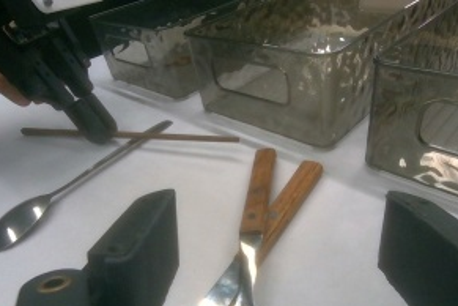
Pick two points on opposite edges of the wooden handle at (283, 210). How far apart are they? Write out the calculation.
Physical span ≈ 1.6 cm
Opposite edges: (272, 202), (293, 217)
Span in pixels = √((293 - 272)² + (217 - 202)²) = 26 px
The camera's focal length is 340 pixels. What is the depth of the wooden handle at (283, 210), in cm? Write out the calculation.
Depth = focal length × physical span / span in pixels = 340 × 1.6 / 26 = 20.9 cm
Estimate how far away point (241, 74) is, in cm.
28.4
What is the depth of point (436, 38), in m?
0.272
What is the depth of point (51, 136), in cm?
35.0
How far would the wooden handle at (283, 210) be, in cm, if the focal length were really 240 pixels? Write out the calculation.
Depth = focal length × physical span / span in pixels = 240 × 1.6 / 26 = 14.8 cm
